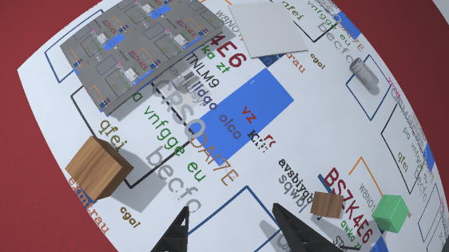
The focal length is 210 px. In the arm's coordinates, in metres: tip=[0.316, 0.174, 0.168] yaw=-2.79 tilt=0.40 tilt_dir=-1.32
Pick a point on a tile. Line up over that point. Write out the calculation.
Tile: pixel (267, 29)
Spot straight below the gripper: (215, 195)
Gap right in the picture ≈ 0.081 m
Gap up in the picture ≈ 0.223 m
Picture right, in the arm's axes = (cos(yaw), sin(yaw)) = (cos(-2.79), sin(-2.79)) = (-0.939, -0.344)
Picture up, in the arm's axes = (-sin(yaw), cos(yaw)) = (0.344, -0.939)
Move = gap right * picture right + gap up * picture up = 0.081 * (-0.939, -0.344) + 0.223 * (0.344, -0.939) = (0.001, -0.237) m
New position = tip + move = (0.316, 0.174) + (0.001, -0.237) = (0.317, -0.063) m
Distance to move = sqrt(0.001^2 + (-0.237)^2) = 0.237 m
Lined up already (within 0.02 m)? 0.237 >= 0.02, so no
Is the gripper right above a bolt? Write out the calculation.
Bolt: pixel (181, 81)
Spot straight below the gripper: (215, 195)
Gap right in the picture ≈ -0.039 m
Gap up in the picture ≈ 0.132 m
Picture right, in the arm's axes = (cos(yaw), sin(yaw)) = (cos(-2.79), sin(-2.79)) = (-0.939, -0.344)
Picture up, in the arm's axes = (-sin(yaw), cos(yaw)) = (0.344, -0.939)
Move = gap right * picture right + gap up * picture up = -0.039 * (-0.939, -0.344) + 0.132 * (0.344, -0.939) = (0.082, -0.111) m
New position = tip + move = (0.316, 0.174) + (0.082, -0.111) = (0.398, 0.063) m
Distance to move = sqrt(0.082^2 + (-0.111)^2) = 0.138 m
Lined up (within 0.02 m)? 0.138 >= 0.02, so no
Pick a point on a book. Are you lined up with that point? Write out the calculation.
Book: pixel (138, 41)
Spot straight below the gripper: (215, 195)
Gap right in the picture ≈ -0.093 m
Gap up in the picture ≈ 0.181 m
Picture right, in the arm's axes = (cos(yaw), sin(yaw)) = (cos(-2.79), sin(-2.79)) = (-0.939, -0.344)
Picture up, in the arm's axes = (-sin(yaw), cos(yaw)) = (0.344, -0.939)
Move = gap right * picture right + gap up * picture up = -0.093 * (-0.939, -0.344) + 0.181 * (0.344, -0.939) = (0.150, -0.138) m
New position = tip + move = (0.316, 0.174) + (0.150, -0.138) = (0.466, 0.036) m
Distance to move = sqrt(0.150^2 + (-0.138)^2) = 0.204 m
Lined up (within 0.02 m)? 0.204 >= 0.02, so no
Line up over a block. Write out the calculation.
Block: pixel (98, 169)
Spot straight below the gripper: (215, 195)
Gap right in the picture ≈ -0.117 m
Gap up in the picture ≈ 0.027 m
Picture right, in the arm's axes = (cos(yaw), sin(yaw)) = (cos(-2.79), sin(-2.79)) = (-0.939, -0.344)
Picture up, in the arm's axes = (-sin(yaw), cos(yaw)) = (0.344, -0.939)
Move = gap right * picture right + gap up * picture up = -0.117 * (-0.939, -0.344) + 0.027 * (0.344, -0.939) = (0.119, 0.015) m
New position = tip + move = (0.316, 0.174) + (0.119, 0.015) = (0.435, 0.189) m
Distance to move = sqrt(0.119^2 + 0.015^2) = 0.120 m
Lined up already (within 0.02 m)? 0.120 >= 0.02, so no
